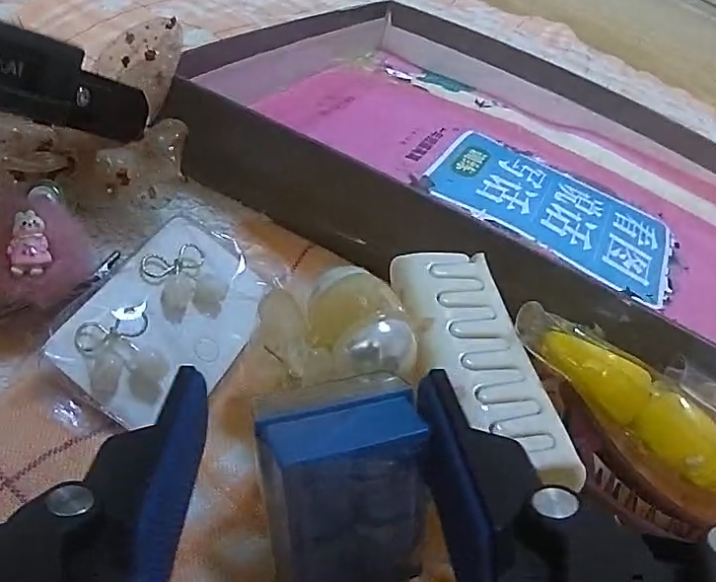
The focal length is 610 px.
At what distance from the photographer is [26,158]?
0.17m

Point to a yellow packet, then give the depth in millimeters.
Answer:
(664,416), 140 millimeters

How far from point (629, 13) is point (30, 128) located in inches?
44.73

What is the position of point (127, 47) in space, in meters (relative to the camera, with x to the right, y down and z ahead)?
(-0.086, -0.090, 0.202)

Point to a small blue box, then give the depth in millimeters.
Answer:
[342,494], 103 millimeters

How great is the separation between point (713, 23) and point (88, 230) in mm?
2727

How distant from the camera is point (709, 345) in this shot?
0.16 m

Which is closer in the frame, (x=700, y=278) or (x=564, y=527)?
(x=564, y=527)

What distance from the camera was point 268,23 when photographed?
39.0 centimetres

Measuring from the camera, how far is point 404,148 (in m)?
0.29

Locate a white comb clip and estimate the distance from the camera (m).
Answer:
(475, 358), 0.140 m

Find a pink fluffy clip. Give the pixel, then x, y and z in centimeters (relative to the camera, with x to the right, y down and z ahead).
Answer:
(21, 258), at (-8.3, -0.7, 13.4)

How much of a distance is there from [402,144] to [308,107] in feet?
0.17

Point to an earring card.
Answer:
[151,327]

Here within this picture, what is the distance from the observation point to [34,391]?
135 millimetres

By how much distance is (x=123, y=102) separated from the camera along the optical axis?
0.542 feet

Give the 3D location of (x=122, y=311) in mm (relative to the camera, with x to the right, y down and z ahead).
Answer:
(-61, 6, 149)

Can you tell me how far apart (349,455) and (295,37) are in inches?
10.20

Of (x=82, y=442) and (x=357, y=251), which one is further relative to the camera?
(x=357, y=251)

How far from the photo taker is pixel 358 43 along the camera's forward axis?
0.36 m

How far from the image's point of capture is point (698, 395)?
14.7 cm

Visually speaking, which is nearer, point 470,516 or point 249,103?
point 470,516
